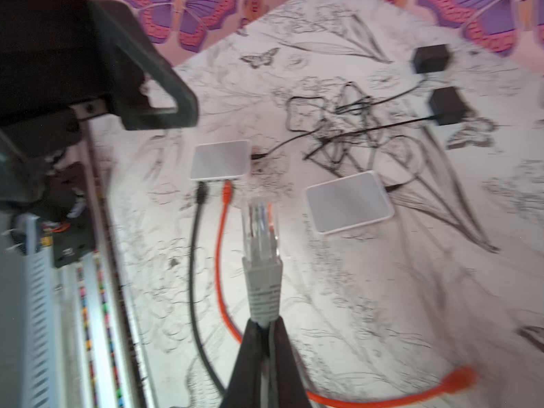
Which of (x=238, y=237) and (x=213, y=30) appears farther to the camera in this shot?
(x=213, y=30)

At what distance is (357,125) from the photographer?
39.2 centimetres

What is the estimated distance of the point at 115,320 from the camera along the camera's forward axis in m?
0.315

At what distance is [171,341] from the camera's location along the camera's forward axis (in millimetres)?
294

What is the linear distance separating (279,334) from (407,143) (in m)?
0.372

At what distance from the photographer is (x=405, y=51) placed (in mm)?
449

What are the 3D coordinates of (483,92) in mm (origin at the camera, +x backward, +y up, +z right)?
(-383, 168, 338)

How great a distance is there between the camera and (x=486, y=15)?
40.9cm

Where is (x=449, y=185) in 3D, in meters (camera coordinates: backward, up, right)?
(-0.328, 0.025, 0.243)

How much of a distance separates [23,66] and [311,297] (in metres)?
0.304

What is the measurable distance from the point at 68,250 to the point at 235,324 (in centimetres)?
29.6

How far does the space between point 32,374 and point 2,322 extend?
0.101 meters

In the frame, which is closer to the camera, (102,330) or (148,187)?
(102,330)

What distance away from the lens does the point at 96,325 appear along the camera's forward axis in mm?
315

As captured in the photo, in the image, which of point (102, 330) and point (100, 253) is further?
point (100, 253)

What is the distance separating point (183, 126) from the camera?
119mm

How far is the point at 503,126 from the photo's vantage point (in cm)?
35.3

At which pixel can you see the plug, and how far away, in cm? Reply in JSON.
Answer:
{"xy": [260, 227], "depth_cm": 7.8}
